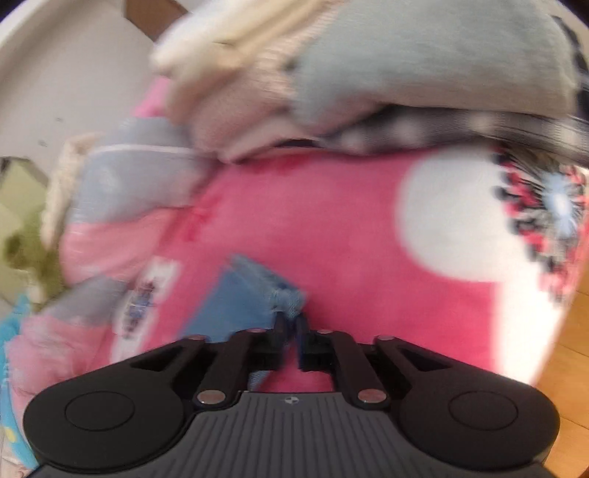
Could you estimate how far the surface at (x=89, y=83) is from the camera? (Unit: cm) Approximately 166.2 centimeters.
Tell me the distance between the camera and the surface at (x=97, y=72). (Unit: cm) Approximately 168.2 centimeters.
the depth at the surface at (x=207, y=457)? (Unit: cm) Approximately 3.8 centimeters.
Does the surface at (x=332, y=442) or the surface at (x=340, y=353) sit farther from the camera? The surface at (x=340, y=353).
